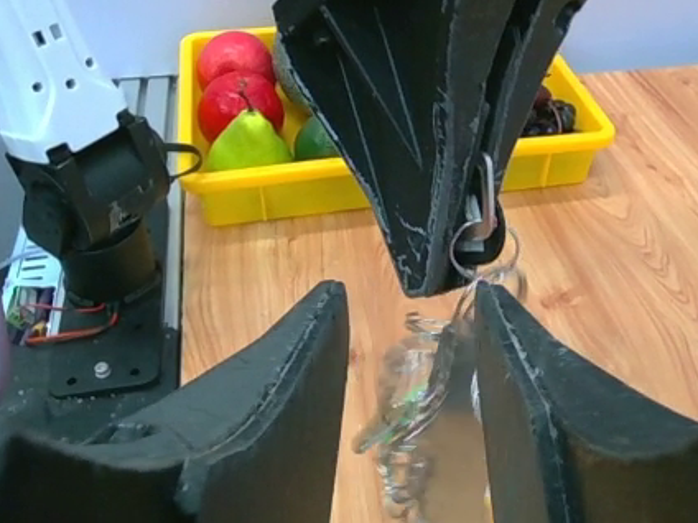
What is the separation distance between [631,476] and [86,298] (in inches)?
20.71

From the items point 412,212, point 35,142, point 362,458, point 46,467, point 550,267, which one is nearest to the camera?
point 46,467

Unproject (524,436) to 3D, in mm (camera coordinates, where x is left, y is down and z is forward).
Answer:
(-23, 23, 91)

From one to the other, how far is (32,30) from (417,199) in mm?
311

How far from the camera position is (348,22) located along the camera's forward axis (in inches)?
6.72

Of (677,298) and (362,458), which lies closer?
(362,458)

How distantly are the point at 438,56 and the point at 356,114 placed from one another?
4.5cm

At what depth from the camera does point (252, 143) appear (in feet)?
1.89

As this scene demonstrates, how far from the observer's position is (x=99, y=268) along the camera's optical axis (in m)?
0.51

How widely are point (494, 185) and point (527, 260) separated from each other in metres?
0.41

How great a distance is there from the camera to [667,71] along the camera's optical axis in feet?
2.57

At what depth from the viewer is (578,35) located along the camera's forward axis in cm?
80.1

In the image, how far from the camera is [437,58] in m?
0.16

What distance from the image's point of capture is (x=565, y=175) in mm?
622

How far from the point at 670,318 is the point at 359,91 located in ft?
1.40

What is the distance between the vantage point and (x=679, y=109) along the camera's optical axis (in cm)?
72.7

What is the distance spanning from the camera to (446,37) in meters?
0.14

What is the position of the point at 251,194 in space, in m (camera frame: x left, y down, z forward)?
(0.077, -0.055, 0.584)

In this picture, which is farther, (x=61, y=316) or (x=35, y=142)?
(x=61, y=316)

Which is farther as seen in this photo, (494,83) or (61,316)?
(61,316)

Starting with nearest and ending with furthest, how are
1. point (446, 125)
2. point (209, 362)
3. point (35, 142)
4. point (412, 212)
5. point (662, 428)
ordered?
point (662, 428) → point (446, 125) → point (412, 212) → point (35, 142) → point (209, 362)

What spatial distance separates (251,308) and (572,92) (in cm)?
36.1

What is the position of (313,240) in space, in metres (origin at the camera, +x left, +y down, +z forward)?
(0.027, -0.018, 0.595)
